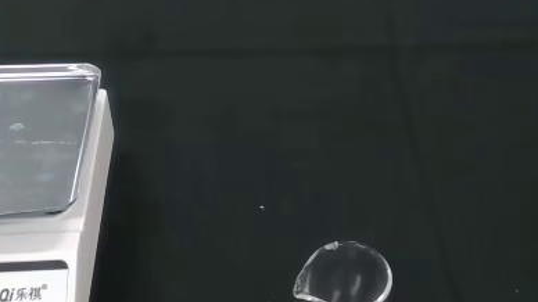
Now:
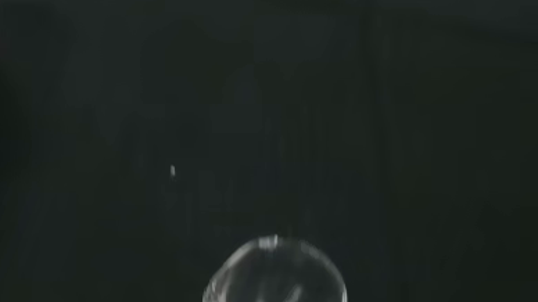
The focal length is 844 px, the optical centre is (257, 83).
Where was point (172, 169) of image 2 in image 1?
[262, 205]
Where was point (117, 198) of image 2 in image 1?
[225, 234]
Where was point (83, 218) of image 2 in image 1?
[204, 252]
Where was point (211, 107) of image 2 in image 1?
[283, 152]
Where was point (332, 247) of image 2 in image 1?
[390, 243]
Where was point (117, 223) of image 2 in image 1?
[228, 252]
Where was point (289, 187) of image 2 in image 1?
[351, 203]
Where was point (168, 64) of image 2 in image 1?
[245, 125]
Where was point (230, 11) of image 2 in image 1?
[286, 73]
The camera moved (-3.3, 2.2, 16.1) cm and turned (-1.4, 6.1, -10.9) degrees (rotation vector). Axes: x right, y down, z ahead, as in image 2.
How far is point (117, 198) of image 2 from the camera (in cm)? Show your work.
In image 1: (225, 234)
Lens distortion: small
With the camera's turn undone = (225, 234) rotated by (1.4, -6.1, 10.9) degrees = (109, 197)
Shift in x = 109 - 117 = -8 px, too small to triangulate
Depth ≈ 46.2 cm
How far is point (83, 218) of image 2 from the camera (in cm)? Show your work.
In image 1: (204, 252)
Lens distortion: small
With the camera's turn undone = (204, 252) rotated by (1.4, -6.1, 10.9) degrees = (84, 211)
Shift in y = 211 - 218 = -7 px, too small to triangulate
Depth ≈ 44.8 cm
